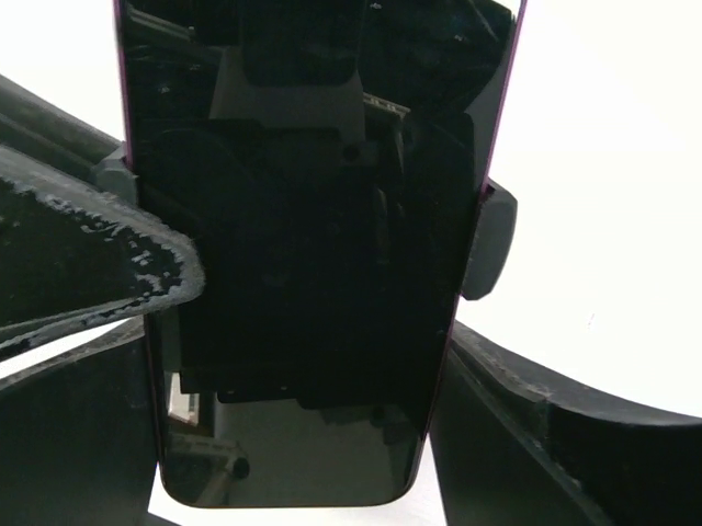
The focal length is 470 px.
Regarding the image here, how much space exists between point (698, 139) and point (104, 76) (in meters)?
0.420

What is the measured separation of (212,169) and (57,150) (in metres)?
0.039

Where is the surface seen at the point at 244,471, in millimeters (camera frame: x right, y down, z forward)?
(-27, 52, 115)

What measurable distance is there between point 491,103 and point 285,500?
0.106 meters

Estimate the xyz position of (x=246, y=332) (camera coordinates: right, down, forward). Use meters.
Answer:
(-0.023, 0.015, 0.101)

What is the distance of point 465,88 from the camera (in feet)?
0.288

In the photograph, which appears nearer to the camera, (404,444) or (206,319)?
(206,319)

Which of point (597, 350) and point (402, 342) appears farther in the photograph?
point (597, 350)

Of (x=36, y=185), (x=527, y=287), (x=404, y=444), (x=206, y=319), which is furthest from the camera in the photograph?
(x=527, y=287)

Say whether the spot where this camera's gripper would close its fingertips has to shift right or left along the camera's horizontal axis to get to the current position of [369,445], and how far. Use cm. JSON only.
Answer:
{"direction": "right", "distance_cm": 2.2}

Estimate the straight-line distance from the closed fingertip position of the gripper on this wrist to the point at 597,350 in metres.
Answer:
0.256

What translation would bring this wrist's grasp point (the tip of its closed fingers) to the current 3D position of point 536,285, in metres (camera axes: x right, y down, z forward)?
(0.140, -0.003, 0.179)

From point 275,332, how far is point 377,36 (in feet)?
0.201

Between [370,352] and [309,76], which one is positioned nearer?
[309,76]

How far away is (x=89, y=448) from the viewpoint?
8.1cm

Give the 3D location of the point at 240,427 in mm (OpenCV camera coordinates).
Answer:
(-26, 39, 110)

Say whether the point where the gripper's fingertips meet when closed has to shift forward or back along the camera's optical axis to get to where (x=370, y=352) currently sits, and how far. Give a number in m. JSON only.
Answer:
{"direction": "back", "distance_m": 0.039}

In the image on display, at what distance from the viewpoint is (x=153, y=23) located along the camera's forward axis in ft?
0.243

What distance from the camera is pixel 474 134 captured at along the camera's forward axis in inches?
3.61

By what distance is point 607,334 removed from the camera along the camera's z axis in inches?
12.98

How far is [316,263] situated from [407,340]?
0.096 ft

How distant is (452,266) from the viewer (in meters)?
0.103

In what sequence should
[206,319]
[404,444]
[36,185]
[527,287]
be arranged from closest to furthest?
[36,185]
[206,319]
[404,444]
[527,287]

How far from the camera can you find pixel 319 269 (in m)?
0.098

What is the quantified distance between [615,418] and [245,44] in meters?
0.080

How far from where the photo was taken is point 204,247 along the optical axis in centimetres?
9.1

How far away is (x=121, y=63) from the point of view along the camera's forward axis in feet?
0.250
